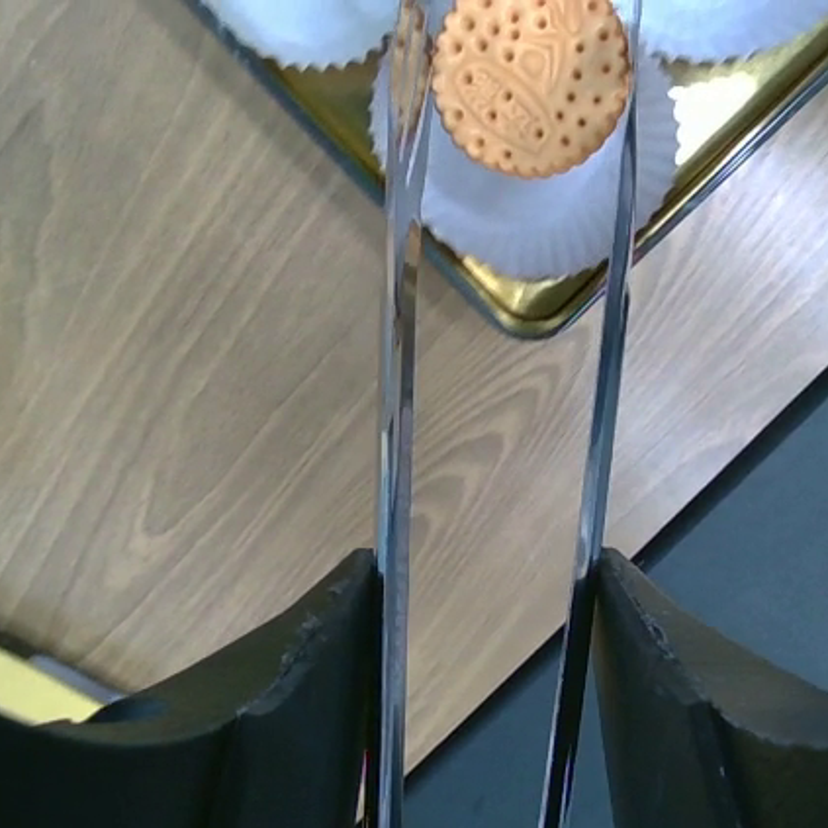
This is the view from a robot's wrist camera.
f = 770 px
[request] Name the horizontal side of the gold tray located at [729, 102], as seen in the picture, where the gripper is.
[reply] left
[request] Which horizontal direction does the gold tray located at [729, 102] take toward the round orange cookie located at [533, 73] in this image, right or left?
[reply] left
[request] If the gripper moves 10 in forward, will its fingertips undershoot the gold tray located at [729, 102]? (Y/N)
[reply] N.
